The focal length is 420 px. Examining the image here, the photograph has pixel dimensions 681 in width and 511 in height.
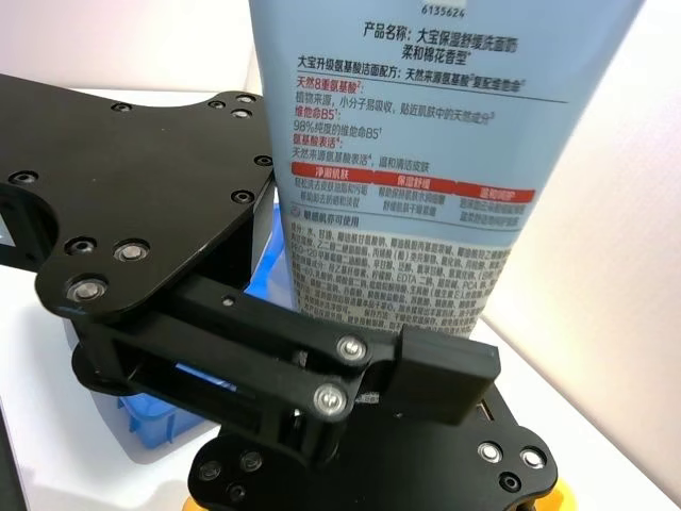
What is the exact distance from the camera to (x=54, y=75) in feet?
2.10

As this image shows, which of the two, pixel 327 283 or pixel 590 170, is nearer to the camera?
pixel 327 283

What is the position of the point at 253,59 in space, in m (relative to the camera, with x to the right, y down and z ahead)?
(-0.167, -0.370, 0.785)

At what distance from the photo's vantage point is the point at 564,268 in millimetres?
481

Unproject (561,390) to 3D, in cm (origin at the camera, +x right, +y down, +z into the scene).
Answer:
(27.2, 16.8, 51.6)

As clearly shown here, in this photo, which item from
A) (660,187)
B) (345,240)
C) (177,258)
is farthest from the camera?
(660,187)

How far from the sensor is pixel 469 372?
0.09 meters

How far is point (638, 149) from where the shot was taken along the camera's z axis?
1.312 ft

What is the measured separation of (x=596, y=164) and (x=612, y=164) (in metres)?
0.01

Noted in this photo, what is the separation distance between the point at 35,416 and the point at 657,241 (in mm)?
562

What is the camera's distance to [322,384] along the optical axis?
0.08m

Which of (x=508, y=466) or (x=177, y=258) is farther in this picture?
(x=508, y=466)

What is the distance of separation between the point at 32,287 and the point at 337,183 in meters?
0.41

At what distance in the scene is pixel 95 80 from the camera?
672 millimetres

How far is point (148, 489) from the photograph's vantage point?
29.7 cm

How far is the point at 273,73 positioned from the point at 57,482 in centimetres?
33.2

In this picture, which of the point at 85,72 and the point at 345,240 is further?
the point at 85,72

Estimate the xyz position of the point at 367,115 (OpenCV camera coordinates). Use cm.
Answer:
(0.5, -2.8, 8.4)

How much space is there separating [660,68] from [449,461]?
0.44m

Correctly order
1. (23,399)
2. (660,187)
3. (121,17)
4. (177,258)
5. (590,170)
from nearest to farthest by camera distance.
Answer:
(177,258), (23,399), (660,187), (590,170), (121,17)

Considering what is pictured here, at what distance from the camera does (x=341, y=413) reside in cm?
7.6

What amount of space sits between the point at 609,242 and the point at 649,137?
108mm

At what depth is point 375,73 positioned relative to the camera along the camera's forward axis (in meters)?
0.08
